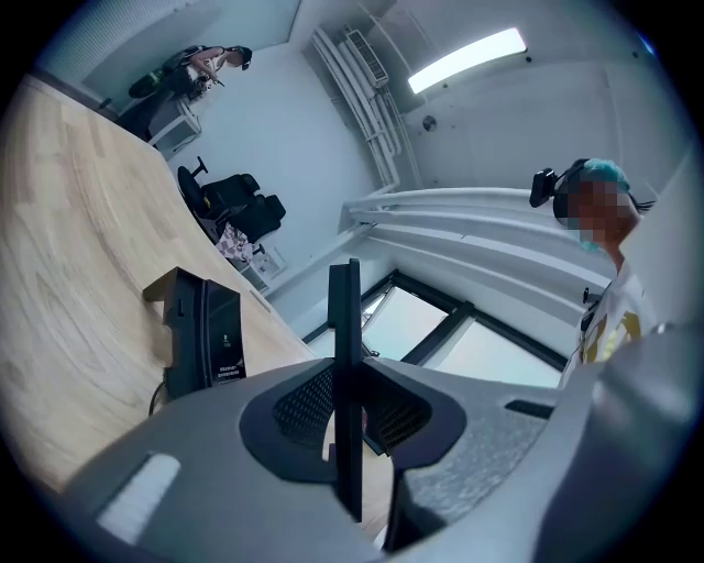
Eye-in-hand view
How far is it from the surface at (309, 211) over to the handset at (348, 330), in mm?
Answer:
I get 2523 mm.
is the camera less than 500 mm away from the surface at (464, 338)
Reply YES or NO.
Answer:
NO
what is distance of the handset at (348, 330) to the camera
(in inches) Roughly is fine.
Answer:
4 in or so.
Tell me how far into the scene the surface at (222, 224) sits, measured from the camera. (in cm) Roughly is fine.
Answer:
Roughly 155 cm from the viewpoint.
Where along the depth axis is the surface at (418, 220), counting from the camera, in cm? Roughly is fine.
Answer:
The surface at (418, 220) sits about 140 cm away.
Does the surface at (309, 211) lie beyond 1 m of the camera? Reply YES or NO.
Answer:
YES
